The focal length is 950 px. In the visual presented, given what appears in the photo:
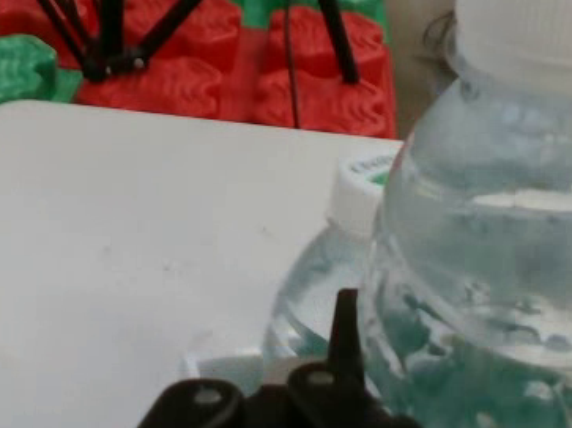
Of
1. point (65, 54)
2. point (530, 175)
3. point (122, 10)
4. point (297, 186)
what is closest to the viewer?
point (530, 175)

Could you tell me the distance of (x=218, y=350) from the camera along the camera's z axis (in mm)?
375

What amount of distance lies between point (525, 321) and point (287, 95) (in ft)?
2.35

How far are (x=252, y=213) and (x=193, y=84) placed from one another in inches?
10.87

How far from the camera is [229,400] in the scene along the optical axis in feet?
0.43

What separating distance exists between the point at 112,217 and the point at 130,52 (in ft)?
0.96

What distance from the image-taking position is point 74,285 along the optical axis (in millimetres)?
520

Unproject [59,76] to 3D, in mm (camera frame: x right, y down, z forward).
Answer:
(-216, -132, 911)

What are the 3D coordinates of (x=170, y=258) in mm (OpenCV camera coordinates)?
(-66, 26, 548)

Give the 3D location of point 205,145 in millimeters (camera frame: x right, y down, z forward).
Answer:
(-55, -47, 653)

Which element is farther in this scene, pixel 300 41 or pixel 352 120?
pixel 300 41

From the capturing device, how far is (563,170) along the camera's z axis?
13.2 cm

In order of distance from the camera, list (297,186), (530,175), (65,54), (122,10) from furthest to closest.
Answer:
(65,54), (122,10), (297,186), (530,175)

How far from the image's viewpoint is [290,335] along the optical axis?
0.31 m

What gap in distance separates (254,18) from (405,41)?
40.04 inches

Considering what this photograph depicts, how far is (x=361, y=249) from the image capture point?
0.29 m

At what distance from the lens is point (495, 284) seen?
0.14 m

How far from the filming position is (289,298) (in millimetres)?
308

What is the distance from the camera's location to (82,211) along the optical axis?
577 mm

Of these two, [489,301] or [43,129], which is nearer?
[489,301]

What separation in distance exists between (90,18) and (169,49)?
0.09 metres

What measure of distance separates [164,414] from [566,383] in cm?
5.8

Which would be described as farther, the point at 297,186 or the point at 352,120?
the point at 352,120
